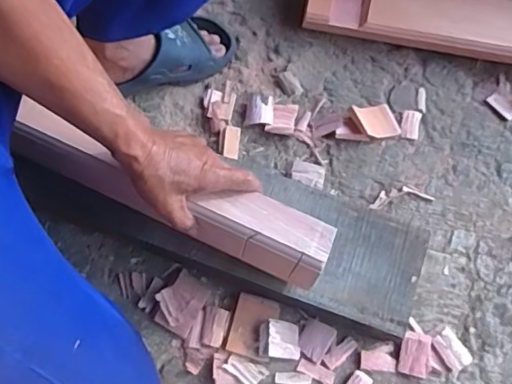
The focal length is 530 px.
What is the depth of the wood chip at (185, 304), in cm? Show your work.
Endpoints: (200, 282), (164, 328)
Real span: about 7.8 cm
Apparent span = sqrt((200 - 164)^2 + (328 - 282)^2) = 58 px
Distance from the camera = focal length * real span / apparent span = 530 * 7.8 / 58 = 71.3 cm
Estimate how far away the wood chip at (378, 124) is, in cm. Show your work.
Endpoints: (354, 121), (397, 122)
Real span: about 6.6 cm
Apparent span = sqrt((397 - 354)^2 + (122 - 121)^2) = 43 px
Distance from the camera = focal length * real span / apparent span = 530 * 6.6 / 43 = 81.3 cm
